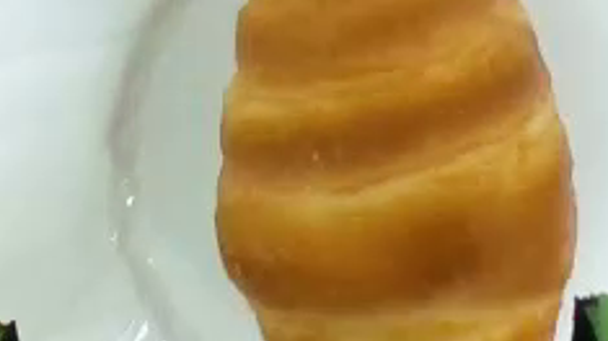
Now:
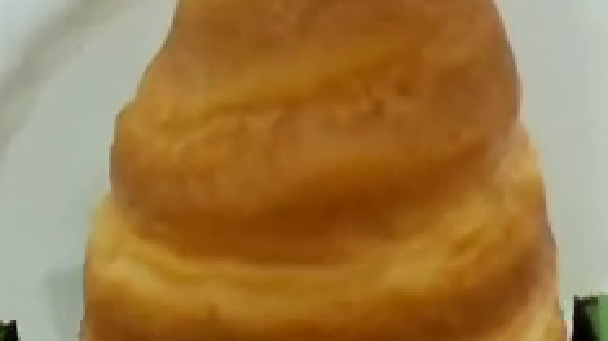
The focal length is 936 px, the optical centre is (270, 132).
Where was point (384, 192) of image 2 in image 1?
[418, 15]
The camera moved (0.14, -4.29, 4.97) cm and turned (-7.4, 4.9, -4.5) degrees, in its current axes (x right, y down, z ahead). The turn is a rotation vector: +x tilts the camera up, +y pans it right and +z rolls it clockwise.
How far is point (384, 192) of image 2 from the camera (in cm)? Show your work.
Same point in image 1: (418, 15)
Lens distortion: small
Corrected for the turn = (418, 15) rotated by (7.4, -4.9, 4.5) degrees = (353, -99)
Disparity in y = -99 - 192 = -291 px
Pixels from centre = -99 - 132 = -231 px
Depth = (focal length * move down - pixels from centre * move ahead) / disparity = (936 * (-4.29) - (-231) * 4.97) / (-291) = (-4015.44 - (-1148.07)) / (-291) = -2867.37 / (-291) = 9.9 cm
